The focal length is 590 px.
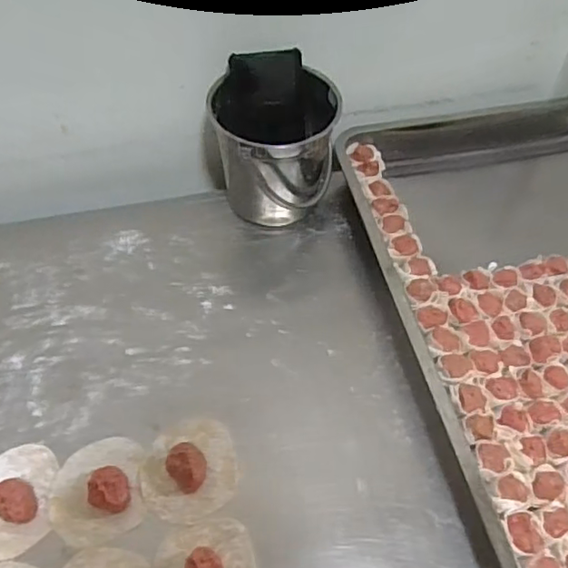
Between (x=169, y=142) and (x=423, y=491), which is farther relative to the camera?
(x=169, y=142)

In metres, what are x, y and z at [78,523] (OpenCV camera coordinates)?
(-0.168, 0.196, 0.482)

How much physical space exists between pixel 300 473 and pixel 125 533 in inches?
5.96

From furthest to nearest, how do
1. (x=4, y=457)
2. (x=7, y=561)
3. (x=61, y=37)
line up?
(x=61, y=37) > (x=4, y=457) > (x=7, y=561)

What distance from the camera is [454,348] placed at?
55.2 cm

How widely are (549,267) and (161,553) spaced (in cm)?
45.9

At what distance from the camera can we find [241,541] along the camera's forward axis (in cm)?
47.5

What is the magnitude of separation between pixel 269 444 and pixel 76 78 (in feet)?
2.652

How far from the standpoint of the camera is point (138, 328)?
23.24 inches

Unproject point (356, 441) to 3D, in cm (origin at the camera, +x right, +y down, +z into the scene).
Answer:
(6.4, 14.0, 52.5)

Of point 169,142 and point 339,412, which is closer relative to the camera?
point 339,412

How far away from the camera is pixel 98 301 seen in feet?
1.992

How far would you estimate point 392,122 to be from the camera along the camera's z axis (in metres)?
0.737

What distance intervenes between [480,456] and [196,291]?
31.7 cm

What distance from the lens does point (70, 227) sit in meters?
0.674

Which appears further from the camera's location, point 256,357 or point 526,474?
point 256,357

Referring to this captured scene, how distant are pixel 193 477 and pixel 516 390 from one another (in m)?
0.291

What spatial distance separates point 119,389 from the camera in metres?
0.553

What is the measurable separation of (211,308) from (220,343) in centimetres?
4.2

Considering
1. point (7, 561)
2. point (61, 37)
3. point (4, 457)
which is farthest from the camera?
point (61, 37)

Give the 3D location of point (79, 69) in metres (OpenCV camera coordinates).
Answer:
(-0.363, -0.381, 1.044)

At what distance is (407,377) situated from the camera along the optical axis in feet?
1.867

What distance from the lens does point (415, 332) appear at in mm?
540
